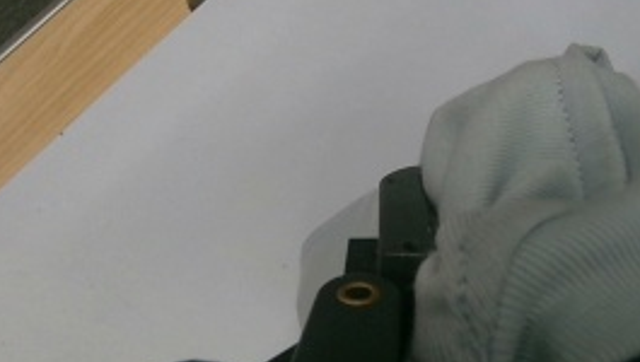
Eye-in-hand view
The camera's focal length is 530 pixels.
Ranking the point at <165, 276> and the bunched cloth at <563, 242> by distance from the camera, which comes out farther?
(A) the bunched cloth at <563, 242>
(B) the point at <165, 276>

B

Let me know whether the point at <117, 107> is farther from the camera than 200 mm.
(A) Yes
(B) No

A

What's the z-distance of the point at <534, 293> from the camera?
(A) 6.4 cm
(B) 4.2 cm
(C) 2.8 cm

A

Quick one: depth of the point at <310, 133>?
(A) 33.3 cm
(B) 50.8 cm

A

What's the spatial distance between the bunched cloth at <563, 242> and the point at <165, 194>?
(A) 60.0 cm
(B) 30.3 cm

B

